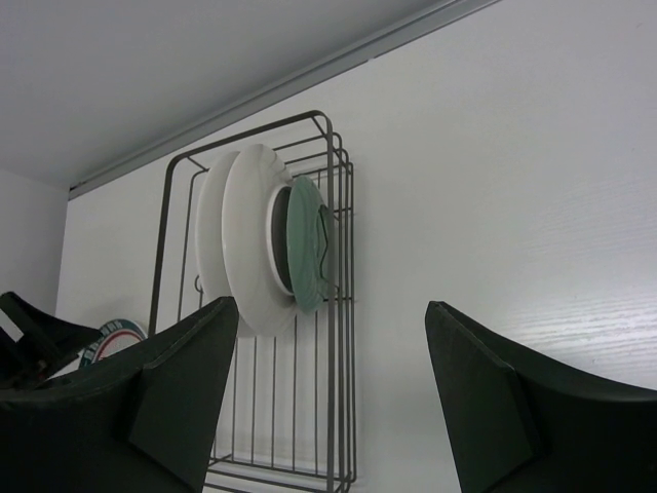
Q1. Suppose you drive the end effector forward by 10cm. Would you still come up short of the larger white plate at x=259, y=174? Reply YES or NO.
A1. YES

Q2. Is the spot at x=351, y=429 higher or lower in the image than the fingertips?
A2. Lower

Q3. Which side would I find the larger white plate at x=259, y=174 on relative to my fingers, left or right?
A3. Left

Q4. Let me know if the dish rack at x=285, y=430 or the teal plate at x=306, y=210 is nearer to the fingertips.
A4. The teal plate

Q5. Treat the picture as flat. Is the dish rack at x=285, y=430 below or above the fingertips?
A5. Below

